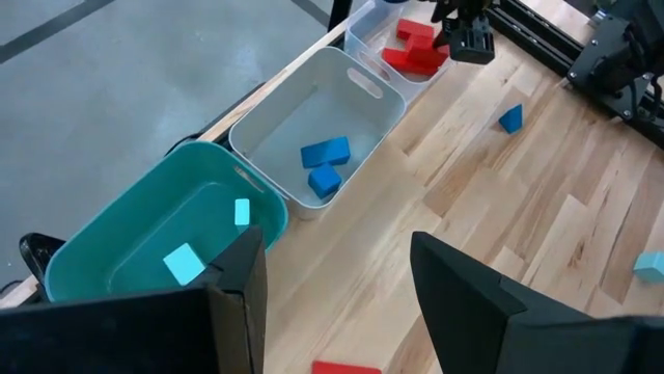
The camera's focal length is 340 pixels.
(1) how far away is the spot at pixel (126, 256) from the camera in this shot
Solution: 38 centimeters.
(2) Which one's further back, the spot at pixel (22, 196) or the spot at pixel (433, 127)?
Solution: The spot at pixel (22, 196).
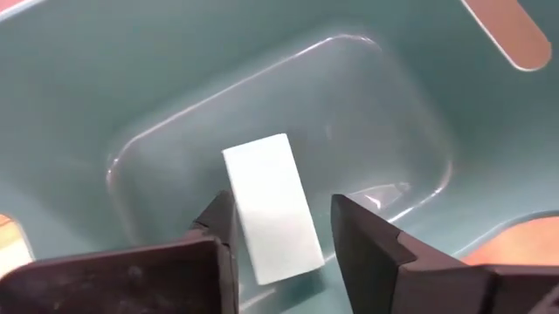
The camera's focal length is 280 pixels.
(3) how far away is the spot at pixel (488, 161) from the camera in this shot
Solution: 13 centimeters.
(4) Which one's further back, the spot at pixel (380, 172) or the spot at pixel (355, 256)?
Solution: The spot at pixel (380, 172).
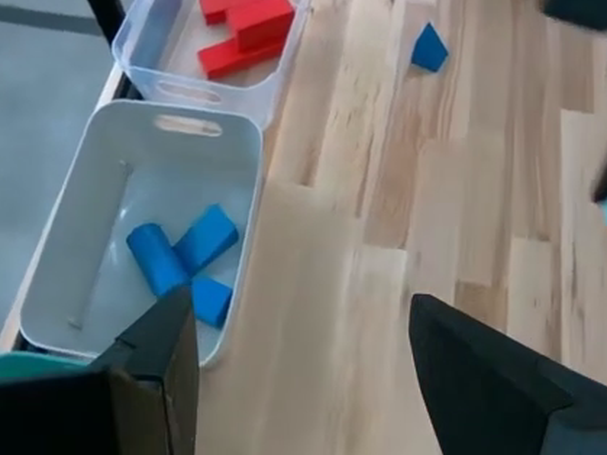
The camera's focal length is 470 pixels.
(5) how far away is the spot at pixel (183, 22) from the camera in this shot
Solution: 51 centimeters.
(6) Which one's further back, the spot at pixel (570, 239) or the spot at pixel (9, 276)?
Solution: The spot at pixel (9, 276).
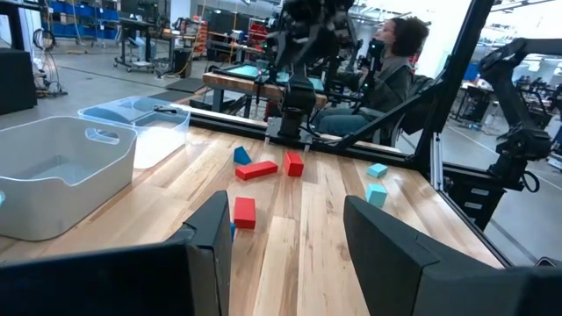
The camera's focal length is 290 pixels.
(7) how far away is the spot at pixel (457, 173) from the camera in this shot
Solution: 76 centimeters.
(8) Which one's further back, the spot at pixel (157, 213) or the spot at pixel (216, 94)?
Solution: The spot at pixel (216, 94).
